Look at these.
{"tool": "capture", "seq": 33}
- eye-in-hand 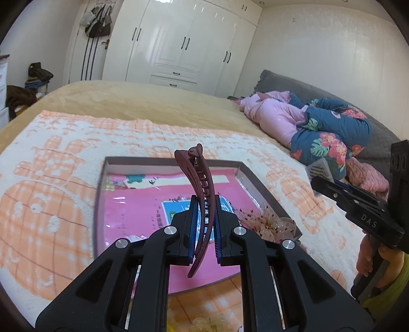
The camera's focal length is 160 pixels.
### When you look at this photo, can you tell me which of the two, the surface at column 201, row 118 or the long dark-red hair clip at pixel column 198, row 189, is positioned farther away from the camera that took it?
the surface at column 201, row 118

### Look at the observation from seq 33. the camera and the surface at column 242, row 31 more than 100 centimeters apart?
yes

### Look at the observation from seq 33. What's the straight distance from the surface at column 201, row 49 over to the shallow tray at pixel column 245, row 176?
258.6 centimeters

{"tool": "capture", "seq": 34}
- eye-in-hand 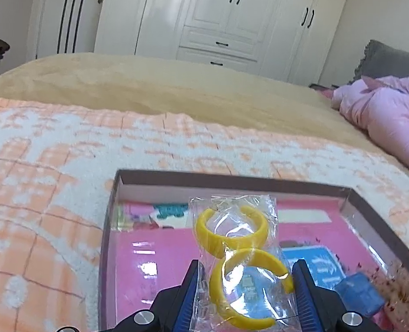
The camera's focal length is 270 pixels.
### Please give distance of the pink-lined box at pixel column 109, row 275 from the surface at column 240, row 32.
263.4 centimeters

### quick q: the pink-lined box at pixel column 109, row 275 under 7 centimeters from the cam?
no

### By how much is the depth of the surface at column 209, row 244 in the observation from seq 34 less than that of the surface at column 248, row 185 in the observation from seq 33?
23.3 centimeters

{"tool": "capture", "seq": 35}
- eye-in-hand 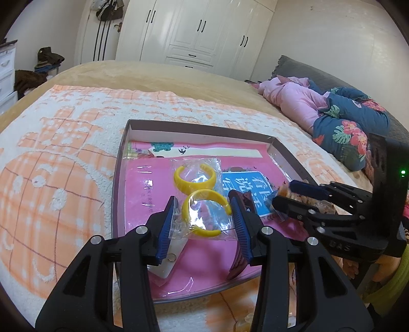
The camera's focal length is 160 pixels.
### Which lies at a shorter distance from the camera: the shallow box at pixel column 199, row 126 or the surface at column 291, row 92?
the shallow box at pixel column 199, row 126

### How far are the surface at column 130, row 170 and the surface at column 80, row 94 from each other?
35.1 centimeters

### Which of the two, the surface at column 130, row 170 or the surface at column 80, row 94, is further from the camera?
the surface at column 80, row 94

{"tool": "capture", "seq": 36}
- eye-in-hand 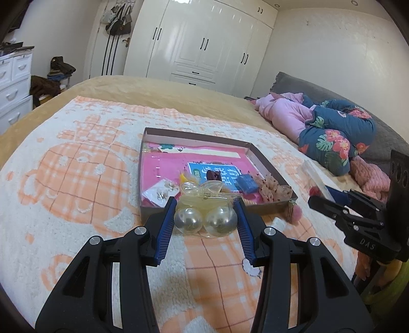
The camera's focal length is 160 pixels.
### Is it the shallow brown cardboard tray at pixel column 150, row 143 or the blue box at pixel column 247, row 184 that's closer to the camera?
the blue box

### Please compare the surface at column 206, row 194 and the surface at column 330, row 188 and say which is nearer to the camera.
the surface at column 206, row 194

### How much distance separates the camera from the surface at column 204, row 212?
9.9 centimeters

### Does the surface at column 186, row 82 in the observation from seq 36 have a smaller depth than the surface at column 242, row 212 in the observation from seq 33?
no

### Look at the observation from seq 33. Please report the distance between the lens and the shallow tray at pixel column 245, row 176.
36.1 centimeters

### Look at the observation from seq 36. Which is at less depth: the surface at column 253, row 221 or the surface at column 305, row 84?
the surface at column 253, row 221

